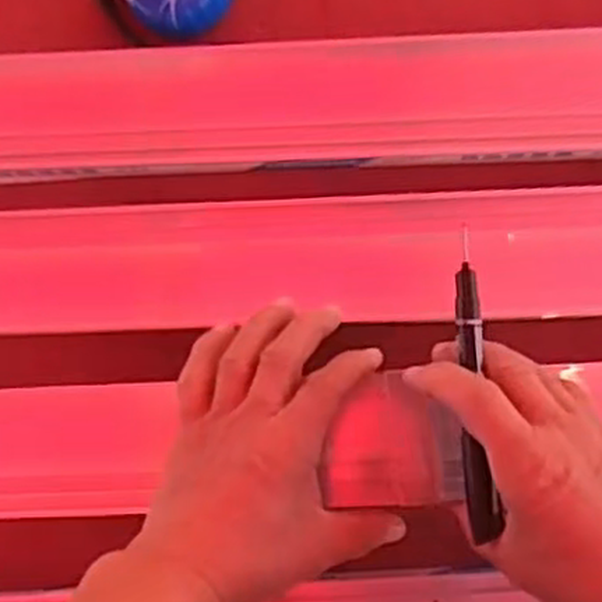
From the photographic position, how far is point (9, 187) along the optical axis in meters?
0.551

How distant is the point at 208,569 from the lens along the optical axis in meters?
0.418

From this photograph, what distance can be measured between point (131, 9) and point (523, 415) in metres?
0.325

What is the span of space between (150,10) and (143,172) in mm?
95

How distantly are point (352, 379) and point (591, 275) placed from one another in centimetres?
15.7

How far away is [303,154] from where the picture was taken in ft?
1.761

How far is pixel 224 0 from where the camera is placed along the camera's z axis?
53.6cm

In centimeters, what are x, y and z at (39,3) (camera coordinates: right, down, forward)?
(-16.4, -18.6, 56.6)

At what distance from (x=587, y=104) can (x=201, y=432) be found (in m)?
0.287

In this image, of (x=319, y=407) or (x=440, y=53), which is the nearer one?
(x=319, y=407)

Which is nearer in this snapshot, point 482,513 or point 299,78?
point 482,513

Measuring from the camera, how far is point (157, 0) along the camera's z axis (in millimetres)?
529

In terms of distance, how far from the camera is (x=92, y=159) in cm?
54.6

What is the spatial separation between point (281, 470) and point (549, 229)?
0.683 feet

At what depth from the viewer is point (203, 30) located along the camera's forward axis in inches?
21.34

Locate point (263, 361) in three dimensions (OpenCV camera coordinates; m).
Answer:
(-0.019, 0.031, 0.473)

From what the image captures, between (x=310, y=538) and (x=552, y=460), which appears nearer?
(x=552, y=460)

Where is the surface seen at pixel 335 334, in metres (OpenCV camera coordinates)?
(0.019, 0.018, 0.492)

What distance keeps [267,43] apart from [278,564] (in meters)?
0.302

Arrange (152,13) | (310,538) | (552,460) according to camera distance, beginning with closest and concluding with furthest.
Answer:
(552,460)
(310,538)
(152,13)

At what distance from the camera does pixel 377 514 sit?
19.05 inches

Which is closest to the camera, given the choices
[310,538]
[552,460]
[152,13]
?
[552,460]

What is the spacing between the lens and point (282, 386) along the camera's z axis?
0.465m
